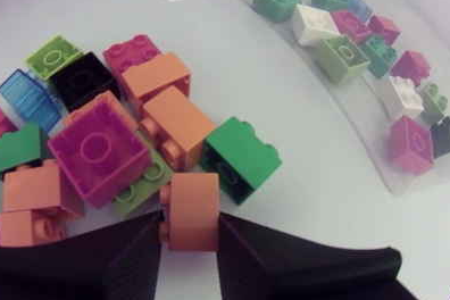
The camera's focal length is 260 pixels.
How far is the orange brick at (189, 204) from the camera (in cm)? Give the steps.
True size ≈ 3.1 cm
Endpoints: (189, 173), (189, 250)
Size in the image = 250 − 173 = 77 px
Distance from the camera = focal length × true size / size in the image = 260 × 3.1 / 77 = 10.5 cm
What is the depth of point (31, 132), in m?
0.109
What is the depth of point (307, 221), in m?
0.130
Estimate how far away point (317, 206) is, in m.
0.134
